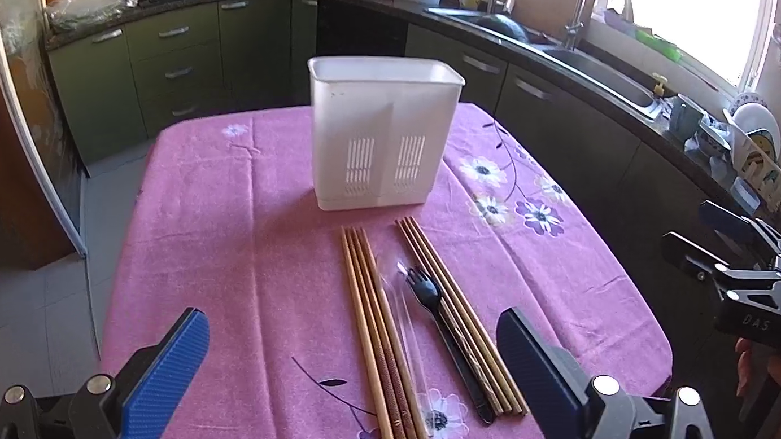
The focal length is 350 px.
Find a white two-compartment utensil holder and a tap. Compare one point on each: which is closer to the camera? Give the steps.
White two-compartment utensil holder: at (384, 114), depth ≈ 31.0 cm
Tap: at (575, 25), depth ≈ 87.1 cm
Compare the depths: 31.0 < 87.1
Answer: white two-compartment utensil holder
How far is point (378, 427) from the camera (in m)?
0.225
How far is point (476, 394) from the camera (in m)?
0.244
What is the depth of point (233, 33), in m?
1.519
